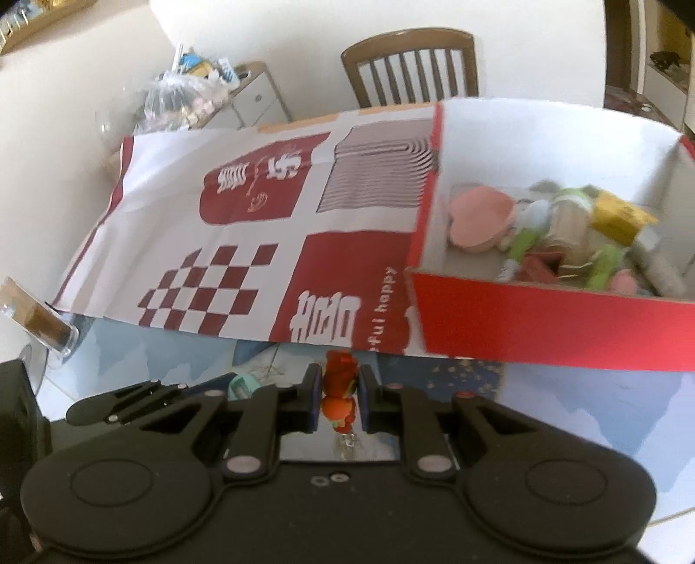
[request] The pink heart-shaped case @ [478, 221] nearer to the lens than the point at [327, 92]?
[reply] Yes
[request] Say whether the point at [306, 281] sits closer to the lens than the red cardboard box @ [552, 313] does.
[reply] No
[request] Tell me the distance from the viewpoint to the point at [185, 281]. Answer in cm.
[reply] It's about 39.4 centimeters away.
[request] How much distance lies between the point at [115, 151] and the pink heart-shaped case @ [478, 221], point to point? Answer in cm.
[reply] Estimated: 101.3 centimeters.
